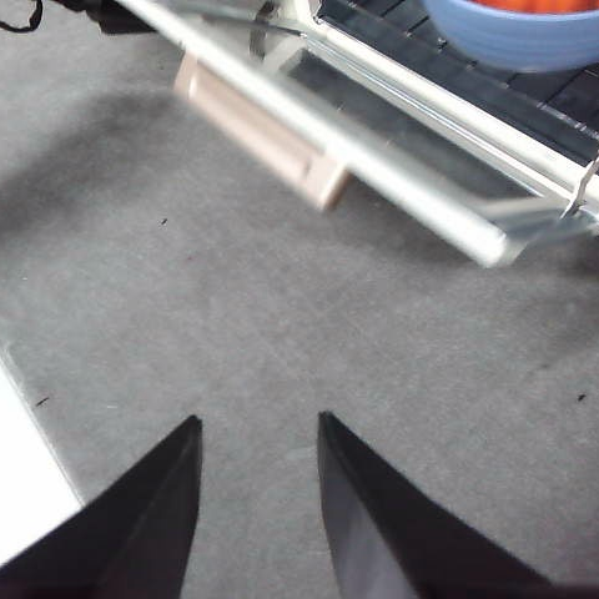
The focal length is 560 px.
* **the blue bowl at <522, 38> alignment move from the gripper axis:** right: 12 centimeters; up: 9 centimeters
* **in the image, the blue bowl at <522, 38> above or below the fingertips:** above
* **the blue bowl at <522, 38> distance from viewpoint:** 26 centimeters
